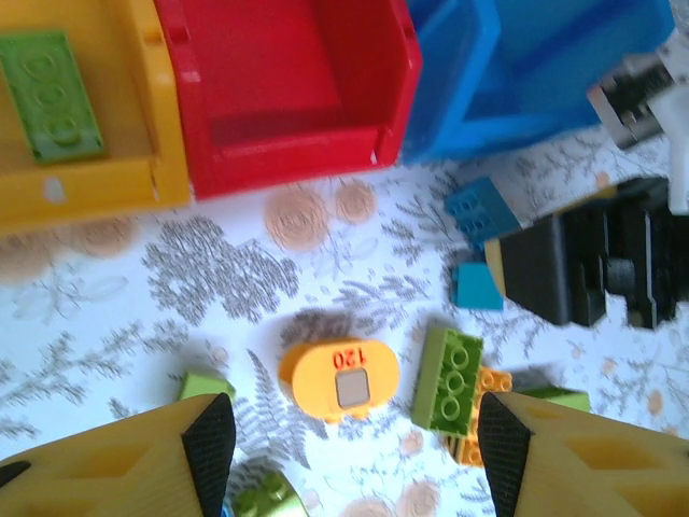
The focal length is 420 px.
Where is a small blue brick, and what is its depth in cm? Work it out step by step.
Pixel: (477, 290)
Edges: (477, 309), (479, 263)
Size in pixels = √((479 - 477)² + (309 - 263)²) = 46 px
Physical size ≈ 3.1 cm
Depth = focal length × physical size / size in pixels = 420 × 3.1 / 46 = 28.3 cm
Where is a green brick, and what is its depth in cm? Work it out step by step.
Pixel: (39, 64)
Edges: (28, 33), (71, 159)
Size in pixels = √((71 - 28)² + (159 - 33)²) = 133 px
Physical size ≈ 6.3 cm
Depth = focal length × physical size / size in pixels = 420 × 6.3 / 133 = 19.9 cm
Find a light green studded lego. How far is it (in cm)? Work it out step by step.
Pixel: (450, 361)
Edges: (438, 432), (457, 331)
Size in pixels = √((457 - 438)² + (432 - 331)²) = 103 px
Physical size ≈ 6.4 cm
Depth = focal length × physical size / size in pixels = 420 × 6.4 / 103 = 26.1 cm
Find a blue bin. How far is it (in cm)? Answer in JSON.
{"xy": [510, 65], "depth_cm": 34.5}
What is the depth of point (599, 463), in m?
0.070
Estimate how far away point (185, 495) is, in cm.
6.9
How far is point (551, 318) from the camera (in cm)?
21.8
